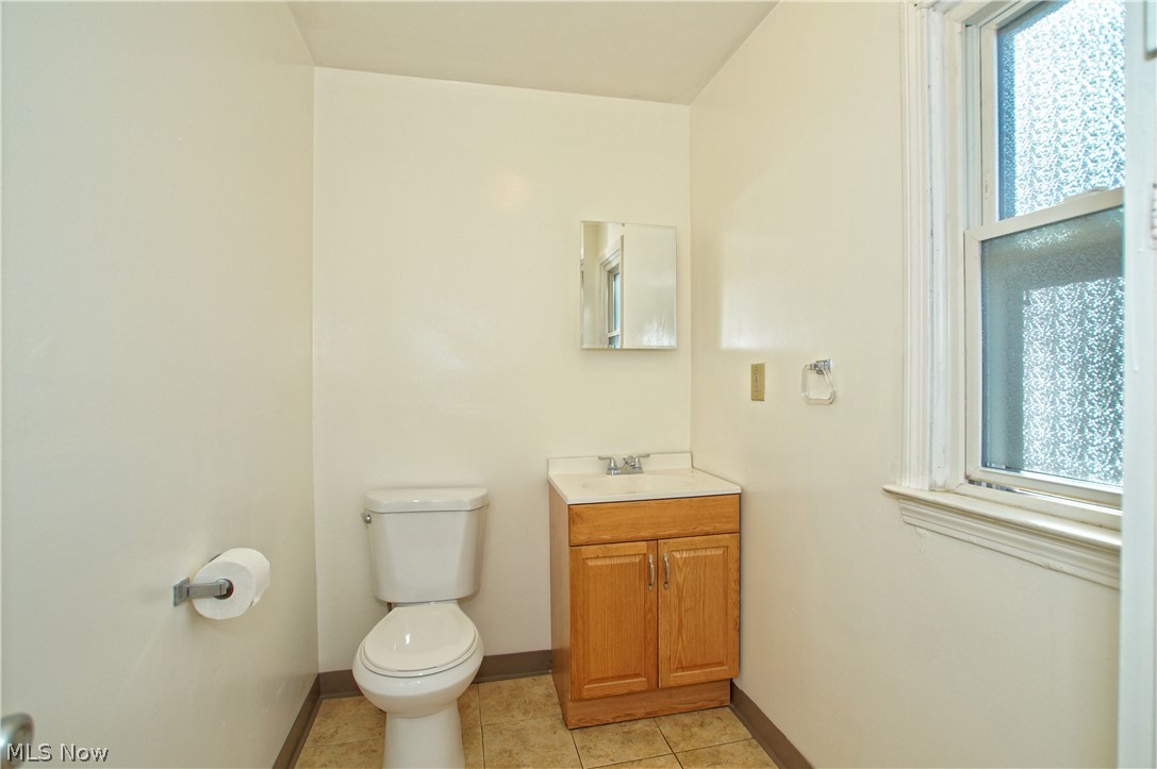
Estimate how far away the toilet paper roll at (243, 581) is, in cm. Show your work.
Edges: (192, 580), (270, 580)
True span ≈ 16.3 cm
Apparent span = 270 - 192 = 78 px
Focal length ≈ 510 px
Distance from the camera = focal length * true span / apparent span = 510 * 16.3 / 78 = 106.6 cm
